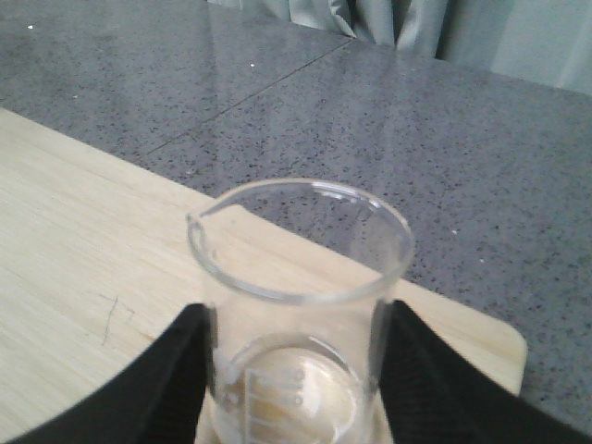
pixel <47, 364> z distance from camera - 14 centimeters.
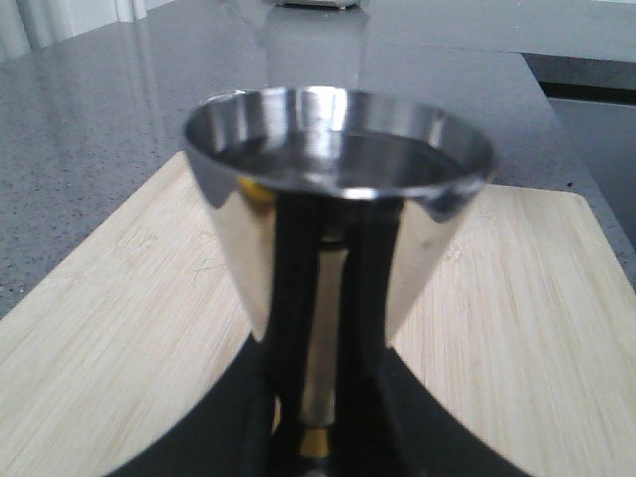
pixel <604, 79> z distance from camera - 72 centimeters.
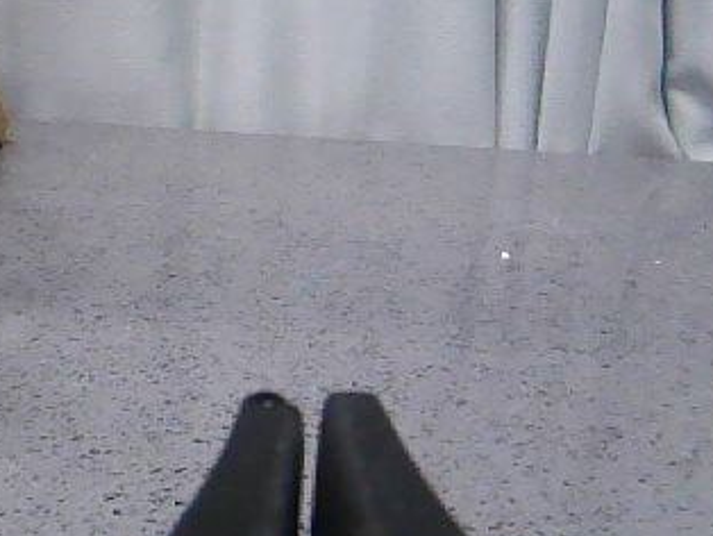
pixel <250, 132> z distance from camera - 72 centimeters.
